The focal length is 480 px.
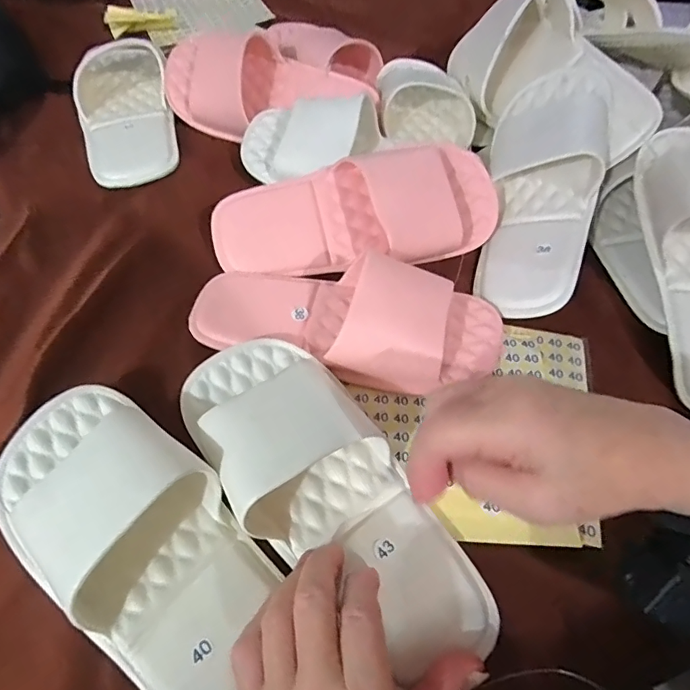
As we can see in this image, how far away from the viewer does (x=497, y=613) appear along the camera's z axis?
26.7 centimetres

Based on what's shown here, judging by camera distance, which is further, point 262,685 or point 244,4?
point 244,4

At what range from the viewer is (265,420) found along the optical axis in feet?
0.936

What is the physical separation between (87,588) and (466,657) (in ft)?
0.659

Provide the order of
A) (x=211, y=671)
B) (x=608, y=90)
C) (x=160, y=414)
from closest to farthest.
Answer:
(x=211, y=671)
(x=160, y=414)
(x=608, y=90)

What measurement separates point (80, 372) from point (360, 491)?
0.707 feet

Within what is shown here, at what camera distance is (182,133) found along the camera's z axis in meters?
0.517

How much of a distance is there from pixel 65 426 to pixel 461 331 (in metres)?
0.278

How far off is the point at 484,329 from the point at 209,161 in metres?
0.322

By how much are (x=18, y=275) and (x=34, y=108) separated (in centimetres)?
27.0

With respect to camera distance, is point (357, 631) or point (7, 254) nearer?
point (357, 631)

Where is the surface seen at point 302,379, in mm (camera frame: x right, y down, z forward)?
(-27, 22, 309)

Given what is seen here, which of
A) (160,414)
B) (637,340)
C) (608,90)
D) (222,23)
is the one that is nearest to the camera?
(160,414)

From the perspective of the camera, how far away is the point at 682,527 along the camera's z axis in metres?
0.235

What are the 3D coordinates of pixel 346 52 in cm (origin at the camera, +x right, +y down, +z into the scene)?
(0.2, -36.1, 60.0)

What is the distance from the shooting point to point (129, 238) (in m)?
0.421

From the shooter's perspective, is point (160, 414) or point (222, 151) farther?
point (222, 151)

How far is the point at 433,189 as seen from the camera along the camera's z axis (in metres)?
0.389

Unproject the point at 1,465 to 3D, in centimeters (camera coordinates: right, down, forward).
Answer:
(-20.8, 7.3, 28.9)

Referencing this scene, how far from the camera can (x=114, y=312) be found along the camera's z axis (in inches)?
14.95

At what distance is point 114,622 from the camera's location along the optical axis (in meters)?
0.252

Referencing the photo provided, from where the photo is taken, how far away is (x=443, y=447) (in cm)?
22.2

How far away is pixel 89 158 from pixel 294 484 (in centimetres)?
39.8
